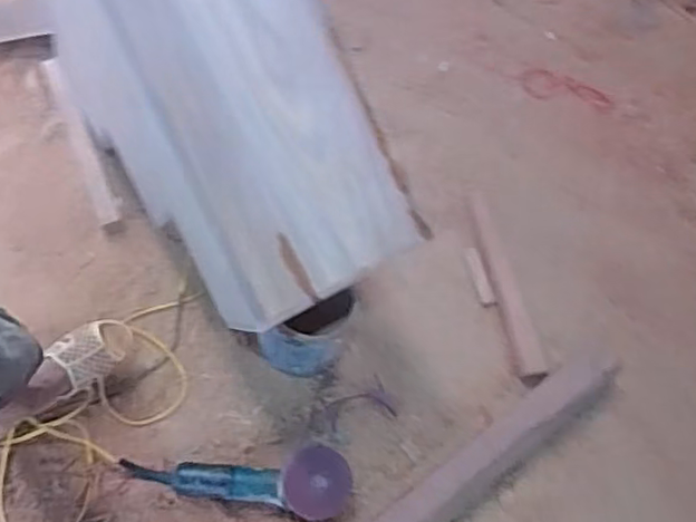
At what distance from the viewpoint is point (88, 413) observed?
1.210 metres

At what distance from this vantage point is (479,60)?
1710 mm

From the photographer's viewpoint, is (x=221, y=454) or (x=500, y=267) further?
(x=500, y=267)

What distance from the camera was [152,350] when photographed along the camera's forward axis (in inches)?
50.11

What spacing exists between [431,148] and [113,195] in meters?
0.700

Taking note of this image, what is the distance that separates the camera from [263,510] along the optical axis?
1.171 m

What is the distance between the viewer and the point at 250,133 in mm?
931

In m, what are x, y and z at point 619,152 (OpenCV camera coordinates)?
(0.642, -0.257, 1.624)

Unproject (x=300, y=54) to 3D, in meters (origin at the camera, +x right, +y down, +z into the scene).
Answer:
(-0.066, -0.289, 0.958)

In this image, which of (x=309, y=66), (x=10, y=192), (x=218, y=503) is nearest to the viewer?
(x=309, y=66)

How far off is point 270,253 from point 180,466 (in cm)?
46.5

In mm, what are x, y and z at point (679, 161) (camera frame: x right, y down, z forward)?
(783, -236, 1621)

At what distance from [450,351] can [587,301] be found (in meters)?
0.329

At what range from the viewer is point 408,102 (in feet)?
5.312

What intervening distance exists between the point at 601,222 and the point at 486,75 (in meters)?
0.462

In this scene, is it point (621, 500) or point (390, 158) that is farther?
point (621, 500)

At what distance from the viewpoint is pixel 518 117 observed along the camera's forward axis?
1.630m

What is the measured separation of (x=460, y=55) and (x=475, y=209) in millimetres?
449

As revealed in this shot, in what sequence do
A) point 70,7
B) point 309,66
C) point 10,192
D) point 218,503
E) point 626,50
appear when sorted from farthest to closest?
1. point 626,50
2. point 70,7
3. point 10,192
4. point 218,503
5. point 309,66

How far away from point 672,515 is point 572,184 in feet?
2.364

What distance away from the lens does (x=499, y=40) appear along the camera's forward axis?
1761 millimetres

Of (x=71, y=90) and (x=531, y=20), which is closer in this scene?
(x=71, y=90)

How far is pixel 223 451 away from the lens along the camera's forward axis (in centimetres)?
121.1
